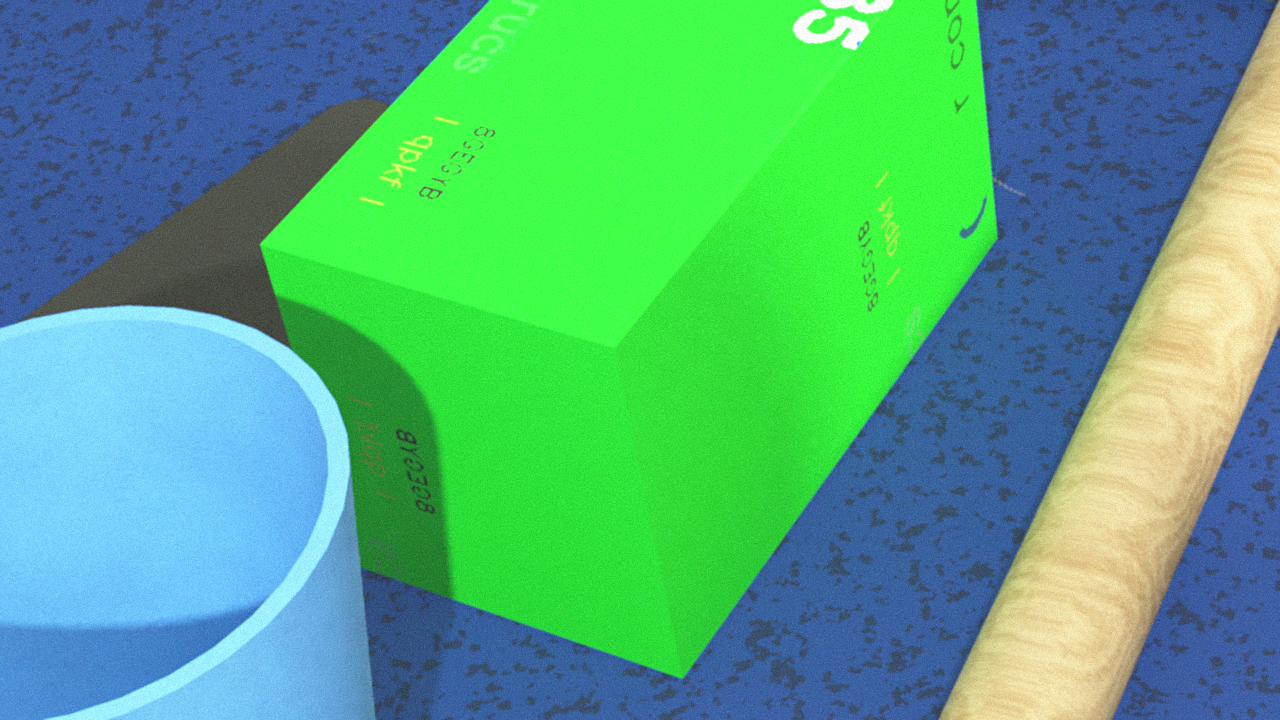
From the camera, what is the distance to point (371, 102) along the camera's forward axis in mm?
642

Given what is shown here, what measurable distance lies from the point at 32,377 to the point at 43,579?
0.121 ft

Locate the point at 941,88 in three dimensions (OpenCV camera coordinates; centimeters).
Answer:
(5.4, -4.9, 55.2)

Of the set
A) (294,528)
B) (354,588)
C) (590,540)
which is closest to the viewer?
(354,588)

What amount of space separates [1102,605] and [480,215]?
118 mm

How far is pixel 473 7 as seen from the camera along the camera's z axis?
677mm

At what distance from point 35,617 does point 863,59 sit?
6.51 inches

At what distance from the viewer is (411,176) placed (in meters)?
0.51

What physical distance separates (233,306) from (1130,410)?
0.18 meters

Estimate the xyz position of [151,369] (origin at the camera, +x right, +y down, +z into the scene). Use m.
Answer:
(-0.075, 0.001, 0.469)

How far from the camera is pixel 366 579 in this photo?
550 millimetres

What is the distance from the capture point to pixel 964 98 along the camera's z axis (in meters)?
0.56

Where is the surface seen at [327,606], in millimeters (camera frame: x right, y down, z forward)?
(-43, 34, 428)

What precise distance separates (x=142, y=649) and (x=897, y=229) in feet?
0.50

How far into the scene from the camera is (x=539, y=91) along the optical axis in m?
0.52

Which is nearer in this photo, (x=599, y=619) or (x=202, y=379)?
(x=202, y=379)

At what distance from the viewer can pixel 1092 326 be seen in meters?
0.57

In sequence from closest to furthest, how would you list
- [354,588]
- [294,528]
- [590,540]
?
1. [354,588]
2. [294,528]
3. [590,540]

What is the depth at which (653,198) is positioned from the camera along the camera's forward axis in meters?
0.49

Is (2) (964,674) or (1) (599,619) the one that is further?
(1) (599,619)

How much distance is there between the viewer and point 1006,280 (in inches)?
23.01

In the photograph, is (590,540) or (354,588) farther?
(590,540)

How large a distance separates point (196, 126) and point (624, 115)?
0.17 meters
